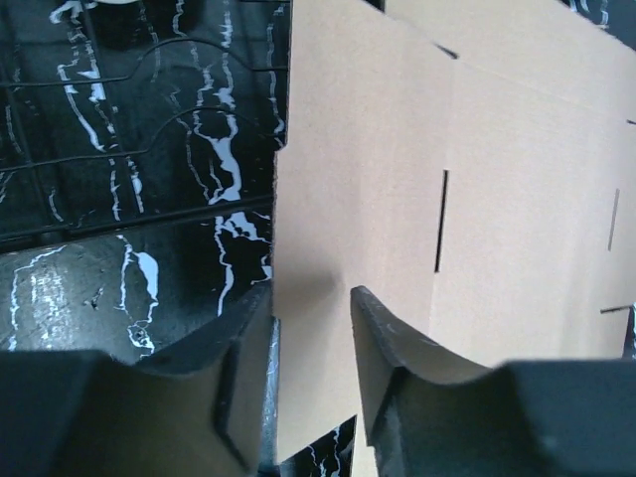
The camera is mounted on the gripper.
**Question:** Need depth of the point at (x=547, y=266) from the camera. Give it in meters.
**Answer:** The camera is 0.317 metres from the point at (x=547, y=266).

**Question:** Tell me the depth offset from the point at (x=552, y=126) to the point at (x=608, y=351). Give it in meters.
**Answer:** 0.116 metres more distance.

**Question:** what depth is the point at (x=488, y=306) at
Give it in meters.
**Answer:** Close to 0.271 metres.

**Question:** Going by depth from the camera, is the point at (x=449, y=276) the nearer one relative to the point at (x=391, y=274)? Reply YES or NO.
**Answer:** NO

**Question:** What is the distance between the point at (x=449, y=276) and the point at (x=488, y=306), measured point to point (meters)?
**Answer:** They're about 0.056 metres apart.

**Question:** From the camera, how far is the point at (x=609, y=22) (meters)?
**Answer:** Close to 0.366 metres.

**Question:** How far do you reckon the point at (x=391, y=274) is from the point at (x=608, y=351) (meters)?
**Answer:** My estimate is 0.353 metres.

